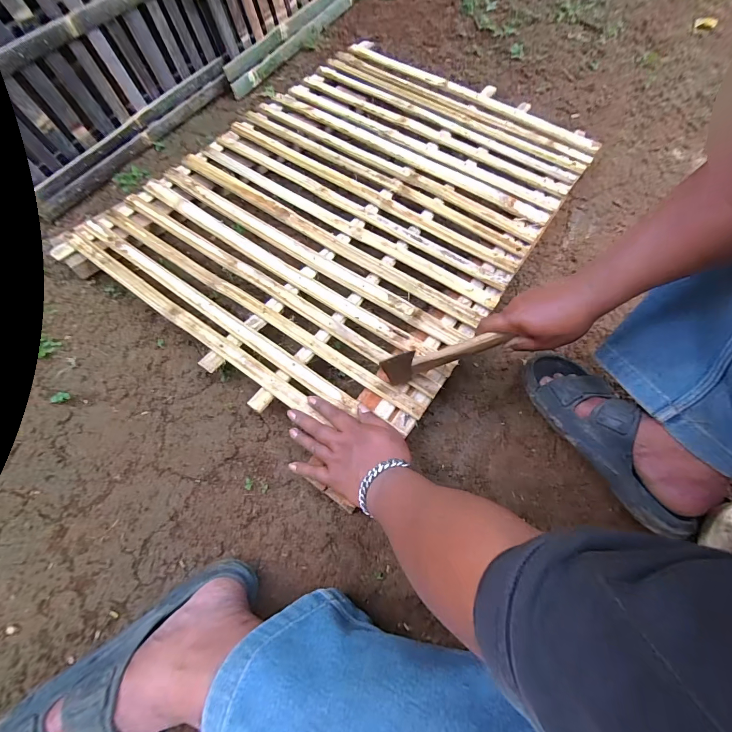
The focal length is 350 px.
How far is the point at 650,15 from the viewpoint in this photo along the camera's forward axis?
1.093 metres

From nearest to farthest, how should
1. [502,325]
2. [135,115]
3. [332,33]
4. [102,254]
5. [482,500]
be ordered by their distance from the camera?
1. [482,500]
2. [502,325]
3. [102,254]
4. [135,115]
5. [332,33]

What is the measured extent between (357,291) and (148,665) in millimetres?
506

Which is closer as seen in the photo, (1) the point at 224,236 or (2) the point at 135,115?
(1) the point at 224,236

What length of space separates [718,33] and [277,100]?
4.387ft

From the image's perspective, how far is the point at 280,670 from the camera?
29.3 cm

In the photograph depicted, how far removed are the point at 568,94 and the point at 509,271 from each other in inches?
27.17

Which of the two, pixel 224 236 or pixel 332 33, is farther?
pixel 332 33

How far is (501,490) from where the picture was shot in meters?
0.500

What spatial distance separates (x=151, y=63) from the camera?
2.402 ft

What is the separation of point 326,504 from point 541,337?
1.157 ft

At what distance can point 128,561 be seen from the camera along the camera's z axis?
44.7 centimetres

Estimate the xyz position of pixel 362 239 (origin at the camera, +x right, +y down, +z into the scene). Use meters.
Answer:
(-0.006, -0.223, 0.618)

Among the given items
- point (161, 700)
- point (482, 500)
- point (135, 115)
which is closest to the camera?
point (482, 500)

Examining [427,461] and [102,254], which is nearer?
[427,461]

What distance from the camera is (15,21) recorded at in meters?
0.562

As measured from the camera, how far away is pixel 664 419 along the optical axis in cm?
42.7

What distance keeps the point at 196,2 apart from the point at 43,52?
0.341 m

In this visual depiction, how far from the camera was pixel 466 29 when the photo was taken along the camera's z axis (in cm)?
103.4

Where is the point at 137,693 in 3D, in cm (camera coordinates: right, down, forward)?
(-20.8, 29.8, 31.8)

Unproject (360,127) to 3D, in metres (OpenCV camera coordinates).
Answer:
(-0.013, -0.513, 0.753)

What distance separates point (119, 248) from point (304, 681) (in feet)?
2.197

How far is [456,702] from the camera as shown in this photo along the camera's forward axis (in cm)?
24.6
